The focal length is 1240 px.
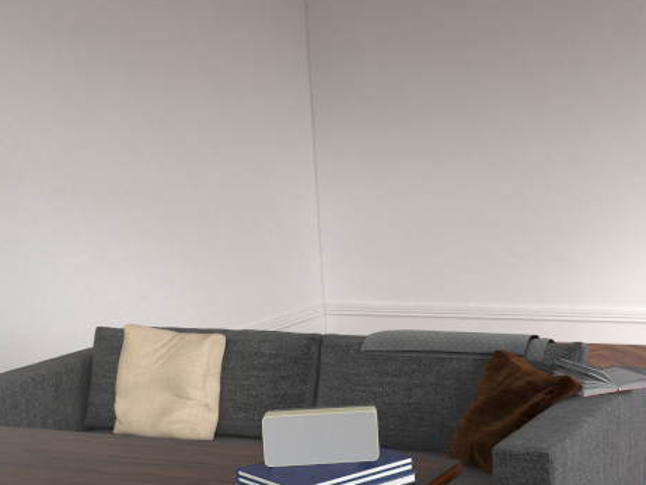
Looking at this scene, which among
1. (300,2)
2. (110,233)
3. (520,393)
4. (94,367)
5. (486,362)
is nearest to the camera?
(520,393)

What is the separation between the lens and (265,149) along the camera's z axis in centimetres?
891

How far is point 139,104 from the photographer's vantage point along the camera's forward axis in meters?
7.68

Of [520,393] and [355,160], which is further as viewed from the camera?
[355,160]

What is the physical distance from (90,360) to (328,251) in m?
4.15

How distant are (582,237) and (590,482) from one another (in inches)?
190

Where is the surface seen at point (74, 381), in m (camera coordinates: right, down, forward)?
(-1.05, 0.60, 5.46)

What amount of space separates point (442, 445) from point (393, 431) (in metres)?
0.20

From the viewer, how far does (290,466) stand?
2992 millimetres

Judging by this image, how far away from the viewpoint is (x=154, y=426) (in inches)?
201

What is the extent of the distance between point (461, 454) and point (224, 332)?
1.31m

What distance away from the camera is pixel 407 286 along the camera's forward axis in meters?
9.25

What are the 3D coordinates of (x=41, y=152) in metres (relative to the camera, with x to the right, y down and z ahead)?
(-1.49, -0.47, 6.95)

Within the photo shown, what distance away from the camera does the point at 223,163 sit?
8451 millimetres

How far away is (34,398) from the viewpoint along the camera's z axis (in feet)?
17.2

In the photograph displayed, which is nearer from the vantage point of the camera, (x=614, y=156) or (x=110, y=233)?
(x=110, y=233)

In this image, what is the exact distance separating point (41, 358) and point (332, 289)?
310cm

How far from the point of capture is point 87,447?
3.54 metres

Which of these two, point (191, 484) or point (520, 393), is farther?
point (520, 393)

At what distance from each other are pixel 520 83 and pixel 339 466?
6.08 m

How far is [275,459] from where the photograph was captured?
2996mm

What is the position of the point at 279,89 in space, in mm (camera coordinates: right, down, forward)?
(-298, -1088, 9078)

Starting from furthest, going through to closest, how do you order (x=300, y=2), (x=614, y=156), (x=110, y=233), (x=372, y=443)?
(x=300, y=2) → (x=614, y=156) → (x=110, y=233) → (x=372, y=443)
